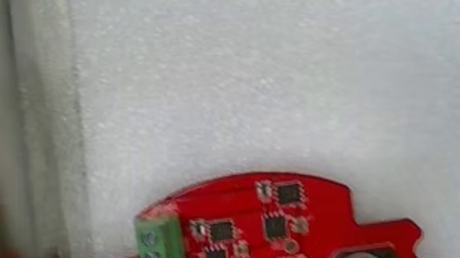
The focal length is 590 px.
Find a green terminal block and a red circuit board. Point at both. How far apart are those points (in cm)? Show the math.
Green terminal block: pixel (162, 252), depth ~ 14.2 cm
Red circuit board: pixel (318, 223), depth ~ 14.6 cm
Difference in the image plane ~ 3.9 cm
Depth difference = 14.6 - 14.2 = 0.4 cm
Total distance = sqrt(difference in the image plane**2 + depth difference**2) = sqrt(3.9**2 + 0.4**2) = 3.9 cm
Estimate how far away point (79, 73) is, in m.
0.14
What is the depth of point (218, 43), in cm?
13.9
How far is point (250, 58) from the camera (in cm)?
14.0
